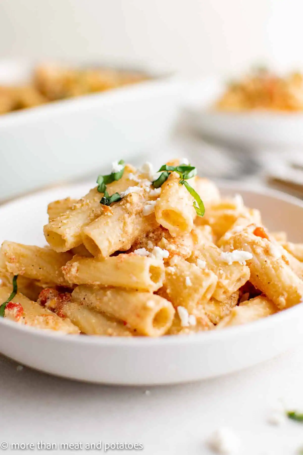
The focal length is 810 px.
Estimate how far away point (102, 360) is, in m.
0.32
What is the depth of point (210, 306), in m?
0.36
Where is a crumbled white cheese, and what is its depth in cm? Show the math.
Pixel: (235, 256)
Endpoints: (220, 257), (252, 256)
Size in pixels = sqrt((252 - 220)**2 + (257 - 256)**2) = 32 px
Actual size ~ 1.5 cm
Distance = focal length * actual size / size in pixels = 810 * 1.5 / 32 = 38.0 cm
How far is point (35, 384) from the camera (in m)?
0.35
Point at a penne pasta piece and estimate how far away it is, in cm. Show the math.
Pixel: (130, 307)
Endpoints: (73, 291), (171, 321)
Size in pixels = sqrt((171 - 73)**2 + (321 - 291)**2) = 102 px
Actual size ~ 4.4 cm
Distance = focal length * actual size / size in pixels = 810 * 4.4 / 102 = 34.9 cm
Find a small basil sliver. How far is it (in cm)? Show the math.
Pixel: (196, 197)
Endpoints: (184, 180), (203, 214)
Size in pixels = sqrt((203 - 184)**2 + (214 - 180)**2) = 39 px
Actual size ~ 1.9 cm
Distance = focal length * actual size / size in pixels = 810 * 1.9 / 39 = 39.5 cm
